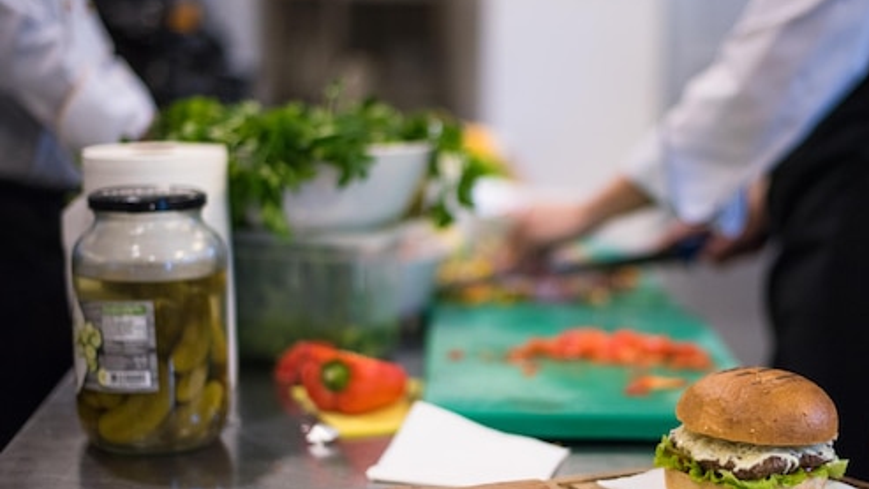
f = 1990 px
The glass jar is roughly 0.12 m across.
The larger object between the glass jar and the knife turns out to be the knife.
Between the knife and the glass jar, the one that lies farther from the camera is the knife.
